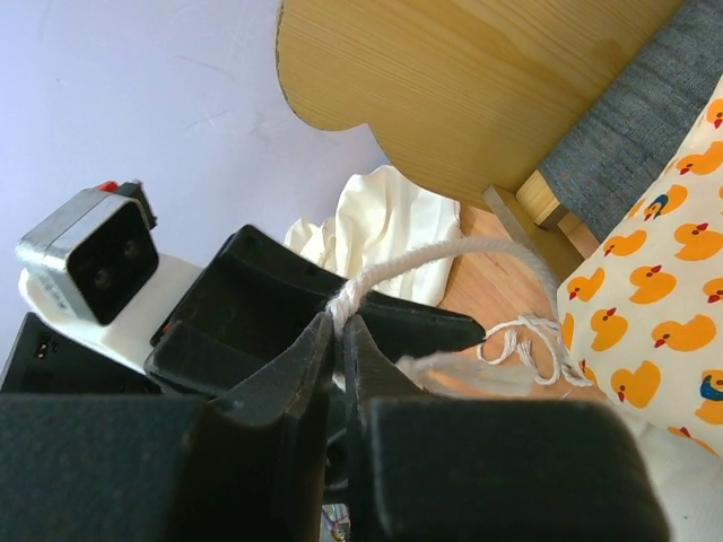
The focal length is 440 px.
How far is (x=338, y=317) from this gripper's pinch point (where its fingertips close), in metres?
0.013

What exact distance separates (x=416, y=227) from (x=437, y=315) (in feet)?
1.078

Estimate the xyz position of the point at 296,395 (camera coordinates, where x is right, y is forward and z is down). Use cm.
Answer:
(-1.1, 8.1, 2.3)

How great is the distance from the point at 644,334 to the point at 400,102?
0.517 feet

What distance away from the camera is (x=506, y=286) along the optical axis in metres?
0.387

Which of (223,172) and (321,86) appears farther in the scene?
(223,172)

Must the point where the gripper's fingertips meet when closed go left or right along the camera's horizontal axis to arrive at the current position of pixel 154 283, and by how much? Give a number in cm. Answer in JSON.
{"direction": "left", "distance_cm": 8.6}

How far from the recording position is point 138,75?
0.492 metres

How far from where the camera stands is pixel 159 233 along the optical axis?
24.01 inches

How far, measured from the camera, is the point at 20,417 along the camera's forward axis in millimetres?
33

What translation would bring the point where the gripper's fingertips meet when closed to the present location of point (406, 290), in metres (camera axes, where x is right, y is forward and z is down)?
(0.059, 0.333, 0.005)

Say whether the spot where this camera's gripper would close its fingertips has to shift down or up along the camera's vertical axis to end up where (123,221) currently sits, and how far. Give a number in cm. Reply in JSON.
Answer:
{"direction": "up", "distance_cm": 3.8}

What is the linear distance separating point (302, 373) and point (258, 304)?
11.8cm

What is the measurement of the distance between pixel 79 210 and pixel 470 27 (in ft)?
0.632

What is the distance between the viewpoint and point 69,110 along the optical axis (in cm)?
49.2

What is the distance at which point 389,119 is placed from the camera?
23.7 cm

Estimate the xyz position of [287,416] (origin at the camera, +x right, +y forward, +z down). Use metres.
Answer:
(-0.011, 0.068, 0.023)

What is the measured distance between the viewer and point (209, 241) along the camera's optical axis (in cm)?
63.8

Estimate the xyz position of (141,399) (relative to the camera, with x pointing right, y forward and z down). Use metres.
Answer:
(-0.017, 0.034, 0.010)

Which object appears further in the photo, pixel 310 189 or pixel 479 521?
pixel 310 189

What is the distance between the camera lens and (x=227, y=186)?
0.599 m

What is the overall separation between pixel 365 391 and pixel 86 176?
583 millimetres

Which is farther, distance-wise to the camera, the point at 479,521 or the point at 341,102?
the point at 341,102

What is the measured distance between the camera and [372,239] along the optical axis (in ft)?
1.743

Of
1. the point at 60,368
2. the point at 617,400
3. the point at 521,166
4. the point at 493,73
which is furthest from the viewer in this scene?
the point at 521,166

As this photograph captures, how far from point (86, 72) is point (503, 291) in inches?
19.47

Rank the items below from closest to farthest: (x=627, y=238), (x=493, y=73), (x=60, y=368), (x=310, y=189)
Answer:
(x=627, y=238), (x=60, y=368), (x=493, y=73), (x=310, y=189)
